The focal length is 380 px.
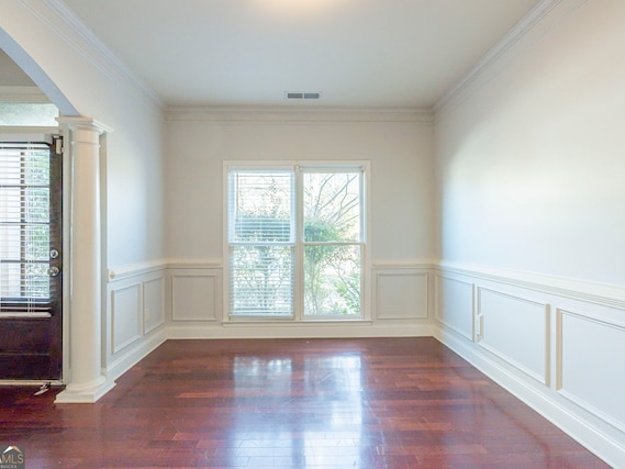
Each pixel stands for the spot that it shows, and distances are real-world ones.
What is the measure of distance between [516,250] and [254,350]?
106 inches

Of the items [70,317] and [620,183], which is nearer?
[620,183]

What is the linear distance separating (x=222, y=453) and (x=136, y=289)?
208 centimetres

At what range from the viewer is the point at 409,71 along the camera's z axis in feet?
11.7

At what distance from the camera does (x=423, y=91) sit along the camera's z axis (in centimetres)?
407

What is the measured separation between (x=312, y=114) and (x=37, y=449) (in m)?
3.89

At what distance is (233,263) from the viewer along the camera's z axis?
4536mm

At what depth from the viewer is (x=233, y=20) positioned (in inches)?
105

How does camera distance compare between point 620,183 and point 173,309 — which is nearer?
point 620,183

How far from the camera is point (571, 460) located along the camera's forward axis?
213cm

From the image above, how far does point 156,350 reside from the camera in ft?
13.2

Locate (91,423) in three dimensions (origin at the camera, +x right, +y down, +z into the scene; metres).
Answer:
(-1.48, 1.27, 2.50)

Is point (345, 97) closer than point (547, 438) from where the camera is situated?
No

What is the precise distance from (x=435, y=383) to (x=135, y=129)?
143 inches

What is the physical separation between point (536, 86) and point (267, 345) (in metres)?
3.46

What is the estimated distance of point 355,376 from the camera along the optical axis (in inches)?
131

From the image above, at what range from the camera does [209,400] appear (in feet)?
9.33

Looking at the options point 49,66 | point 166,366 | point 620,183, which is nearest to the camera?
point 620,183

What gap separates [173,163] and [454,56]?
3.21m

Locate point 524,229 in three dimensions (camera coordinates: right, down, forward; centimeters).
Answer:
(159, -4, 285)

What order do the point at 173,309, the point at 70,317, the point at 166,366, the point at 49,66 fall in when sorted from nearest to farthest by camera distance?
1. the point at 49,66
2. the point at 70,317
3. the point at 166,366
4. the point at 173,309

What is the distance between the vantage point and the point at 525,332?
2.83 meters

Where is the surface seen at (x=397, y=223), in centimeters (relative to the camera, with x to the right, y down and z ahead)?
(103, -13, 462)
